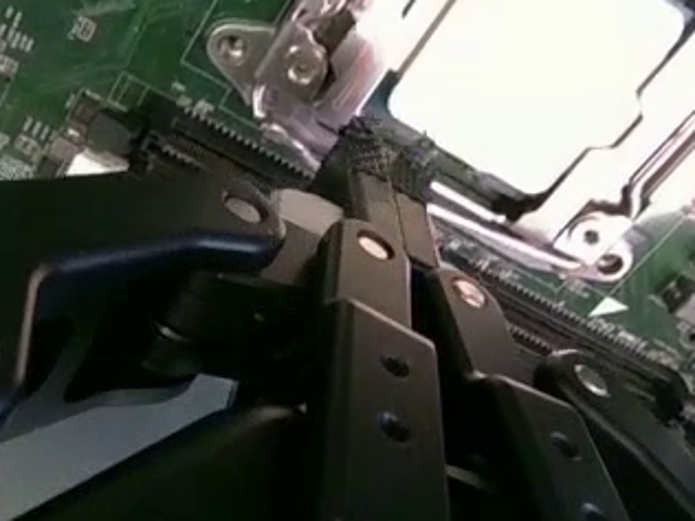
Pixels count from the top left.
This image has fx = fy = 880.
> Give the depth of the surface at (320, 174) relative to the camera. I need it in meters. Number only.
0.154
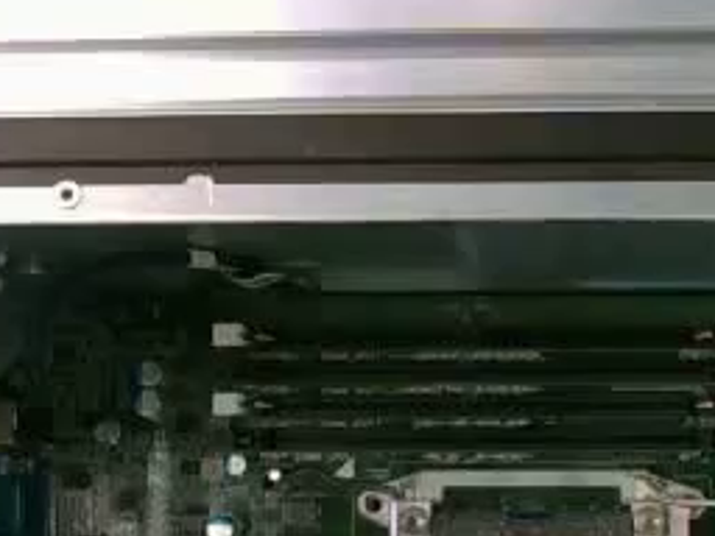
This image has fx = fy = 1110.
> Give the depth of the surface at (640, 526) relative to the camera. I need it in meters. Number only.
0.311
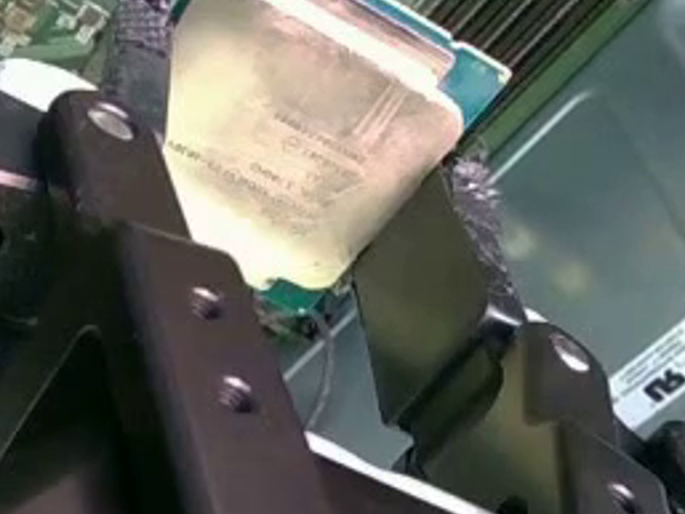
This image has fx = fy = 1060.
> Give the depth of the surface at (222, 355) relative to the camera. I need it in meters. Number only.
0.082
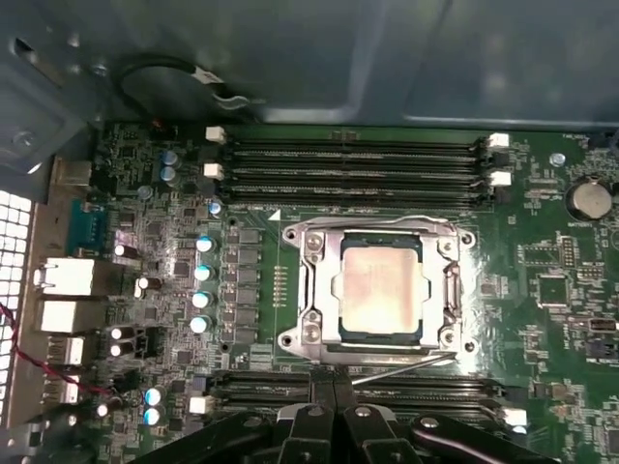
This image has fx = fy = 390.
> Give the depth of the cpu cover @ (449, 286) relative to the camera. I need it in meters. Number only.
0.196
